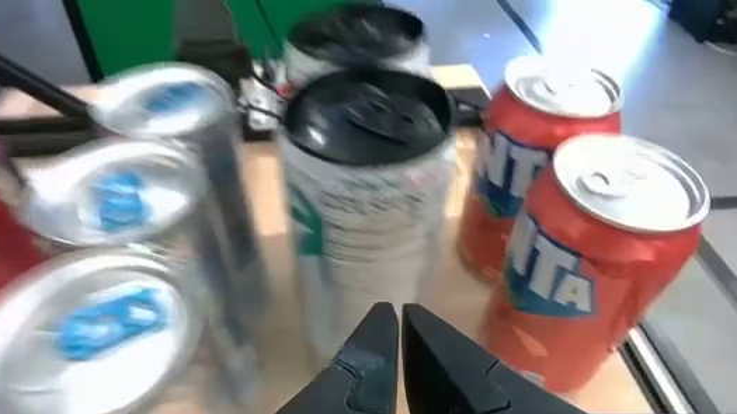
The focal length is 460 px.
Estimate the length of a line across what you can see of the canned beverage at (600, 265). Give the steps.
True size ≈ 6.1 cm
Edges: (522, 210), (650, 301)
Apparent size = √((650 − 522)² + (301 − 210)²) = 157 px
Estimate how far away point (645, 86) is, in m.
2.243
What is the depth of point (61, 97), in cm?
57.2
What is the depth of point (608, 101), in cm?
20.9
